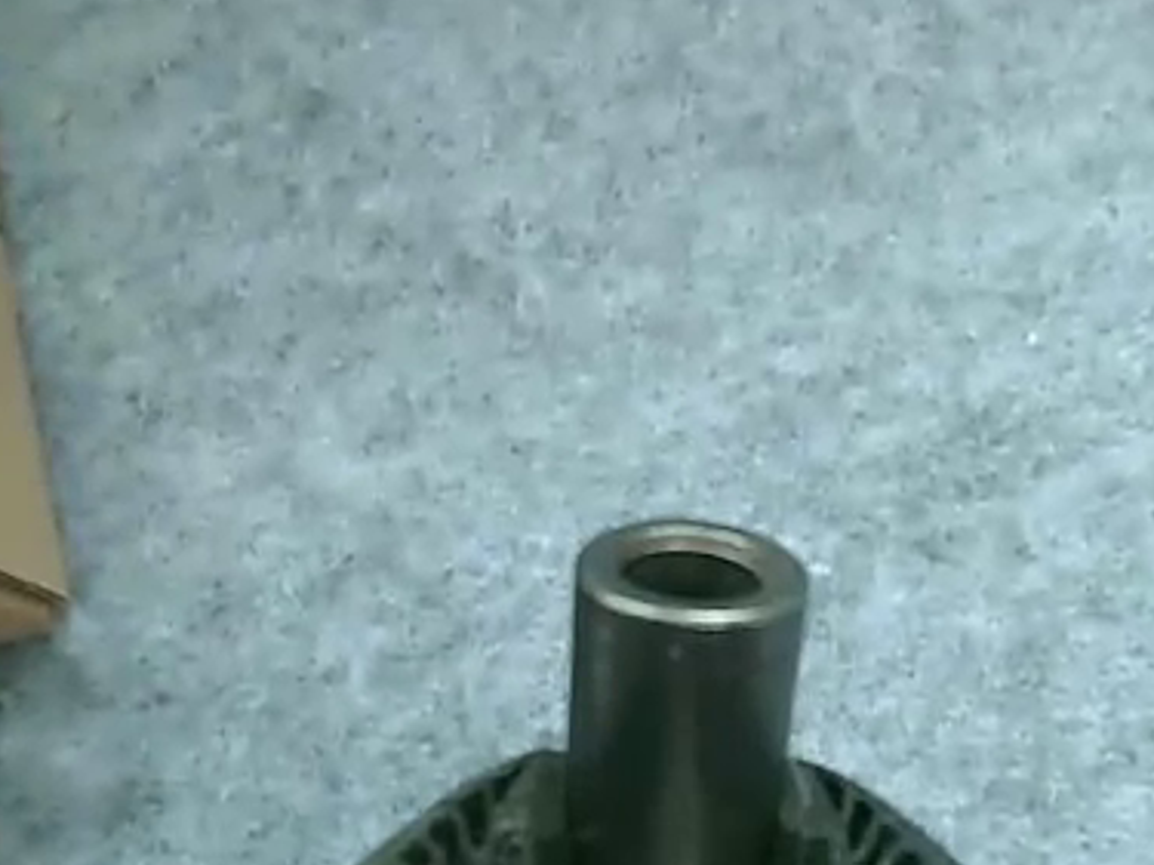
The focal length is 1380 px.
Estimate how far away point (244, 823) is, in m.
0.191
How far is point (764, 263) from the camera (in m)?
0.205
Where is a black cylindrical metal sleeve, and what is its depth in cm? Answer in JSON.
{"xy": [687, 607], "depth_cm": 10.4}
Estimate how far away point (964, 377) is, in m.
0.197
